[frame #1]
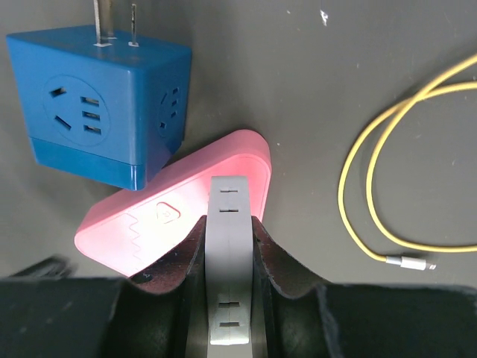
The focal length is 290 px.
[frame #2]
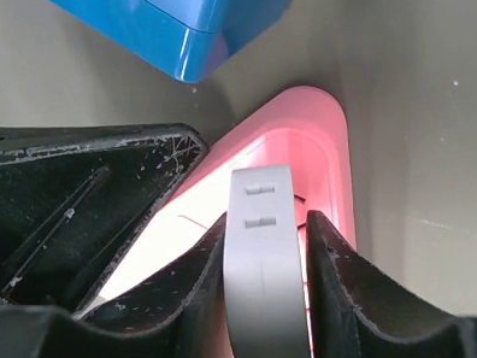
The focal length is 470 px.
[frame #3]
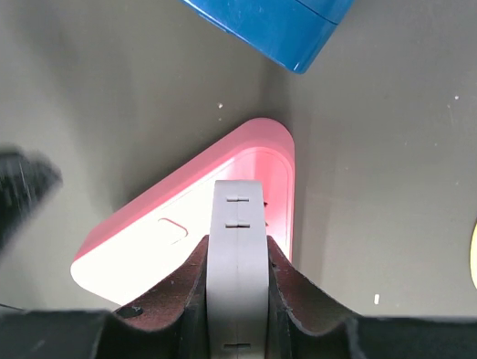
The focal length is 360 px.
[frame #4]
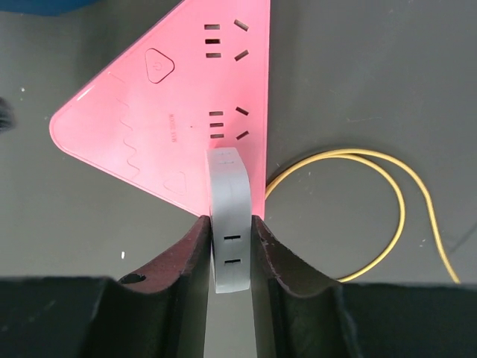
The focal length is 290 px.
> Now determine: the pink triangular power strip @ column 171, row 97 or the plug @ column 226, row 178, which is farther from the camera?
The pink triangular power strip is deeper.
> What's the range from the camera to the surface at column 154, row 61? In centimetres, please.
The surface at column 154, row 61 sits about 14.2 cm away.
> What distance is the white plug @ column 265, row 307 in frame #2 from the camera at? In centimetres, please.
It's 10.2 cm away.
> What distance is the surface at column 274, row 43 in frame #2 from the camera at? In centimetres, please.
I'd say 16.3 cm.
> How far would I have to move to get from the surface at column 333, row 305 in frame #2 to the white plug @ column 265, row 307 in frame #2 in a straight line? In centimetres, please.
~2.5 cm
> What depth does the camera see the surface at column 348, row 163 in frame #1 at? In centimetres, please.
Somewhere near 17.2 cm.
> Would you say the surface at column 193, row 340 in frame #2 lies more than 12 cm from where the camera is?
nope
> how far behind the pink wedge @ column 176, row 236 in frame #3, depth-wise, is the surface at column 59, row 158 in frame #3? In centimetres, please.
Something like 5.1 cm.
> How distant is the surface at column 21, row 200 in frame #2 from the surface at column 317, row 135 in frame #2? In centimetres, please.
Roughly 9.3 cm.
